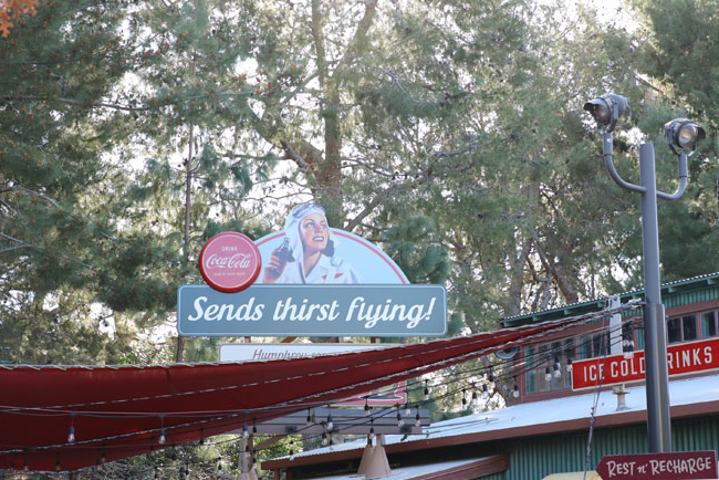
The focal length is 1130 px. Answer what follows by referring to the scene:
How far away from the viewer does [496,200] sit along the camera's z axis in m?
24.8

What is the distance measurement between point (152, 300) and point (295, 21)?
529 inches

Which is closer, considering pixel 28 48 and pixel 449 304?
pixel 28 48

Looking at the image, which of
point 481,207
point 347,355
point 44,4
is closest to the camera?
point 347,355

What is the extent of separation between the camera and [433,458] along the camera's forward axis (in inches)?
617

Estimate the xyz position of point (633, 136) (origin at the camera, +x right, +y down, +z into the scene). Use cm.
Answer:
(706, -266, 2961)

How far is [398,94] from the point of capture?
25988 millimetres

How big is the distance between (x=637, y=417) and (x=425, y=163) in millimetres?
13617

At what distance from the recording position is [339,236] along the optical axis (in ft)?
49.0

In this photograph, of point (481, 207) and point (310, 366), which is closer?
point (310, 366)

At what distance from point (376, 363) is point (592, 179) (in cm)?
2093

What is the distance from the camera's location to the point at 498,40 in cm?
2670

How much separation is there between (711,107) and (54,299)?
16.3 meters

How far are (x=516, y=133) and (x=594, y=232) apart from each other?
491cm

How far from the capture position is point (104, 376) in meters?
9.32

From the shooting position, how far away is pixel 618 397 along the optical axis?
45.6ft

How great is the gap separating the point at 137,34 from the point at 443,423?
7479 mm

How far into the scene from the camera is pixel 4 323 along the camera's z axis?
1955 centimetres

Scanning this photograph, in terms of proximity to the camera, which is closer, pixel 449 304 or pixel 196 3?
pixel 196 3

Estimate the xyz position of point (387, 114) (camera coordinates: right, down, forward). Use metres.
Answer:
(0.65, -2.92, 26.50)

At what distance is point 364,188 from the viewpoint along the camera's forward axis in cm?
2541

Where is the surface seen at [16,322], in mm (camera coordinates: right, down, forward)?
(-6023, 1444, 19645)

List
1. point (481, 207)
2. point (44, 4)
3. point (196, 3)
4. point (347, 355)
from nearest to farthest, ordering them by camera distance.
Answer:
1. point (347, 355)
2. point (44, 4)
3. point (196, 3)
4. point (481, 207)
